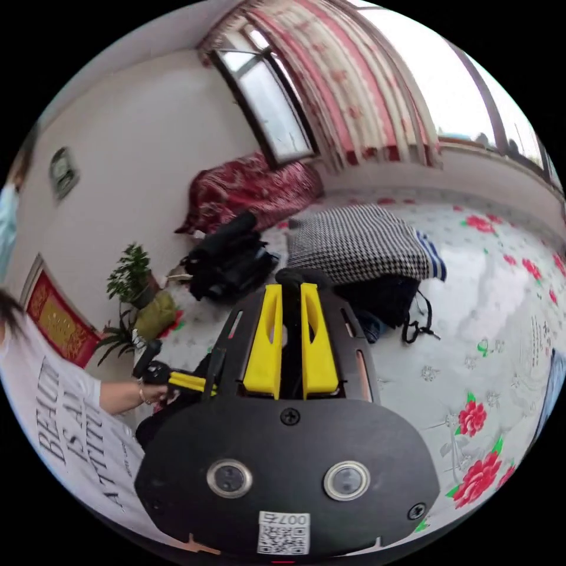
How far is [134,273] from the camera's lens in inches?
37.19

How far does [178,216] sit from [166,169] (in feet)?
1.70

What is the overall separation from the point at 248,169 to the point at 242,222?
103.0 centimetres

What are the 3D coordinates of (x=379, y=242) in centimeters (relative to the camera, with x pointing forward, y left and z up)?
(38.4, -25.6, 12.2)

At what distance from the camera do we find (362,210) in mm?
510

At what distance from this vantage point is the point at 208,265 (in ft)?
1.95

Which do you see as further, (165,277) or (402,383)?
(165,277)

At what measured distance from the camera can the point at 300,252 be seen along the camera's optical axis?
49.3 centimetres

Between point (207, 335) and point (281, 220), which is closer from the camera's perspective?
point (207, 335)

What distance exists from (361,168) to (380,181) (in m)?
0.21

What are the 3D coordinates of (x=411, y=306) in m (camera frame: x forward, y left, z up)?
(0.420, -0.399, -0.058)

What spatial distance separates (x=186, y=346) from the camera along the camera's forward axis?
0.67 meters

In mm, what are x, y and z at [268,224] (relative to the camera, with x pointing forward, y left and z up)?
(1376, 128, 550)

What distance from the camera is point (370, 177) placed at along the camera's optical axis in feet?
3.81

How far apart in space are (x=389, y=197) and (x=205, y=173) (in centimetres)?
163.6

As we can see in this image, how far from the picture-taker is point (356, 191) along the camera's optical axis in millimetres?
1312

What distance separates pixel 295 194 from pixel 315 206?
244 mm

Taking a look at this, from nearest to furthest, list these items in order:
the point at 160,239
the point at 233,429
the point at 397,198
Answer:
the point at 233,429
the point at 397,198
the point at 160,239

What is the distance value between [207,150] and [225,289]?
1.70 m

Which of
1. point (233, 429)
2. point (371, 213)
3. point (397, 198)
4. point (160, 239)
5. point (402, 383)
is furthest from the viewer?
point (160, 239)

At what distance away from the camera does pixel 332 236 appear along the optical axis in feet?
1.50

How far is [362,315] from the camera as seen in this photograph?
42.4 cm

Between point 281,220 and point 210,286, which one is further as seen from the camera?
point 281,220
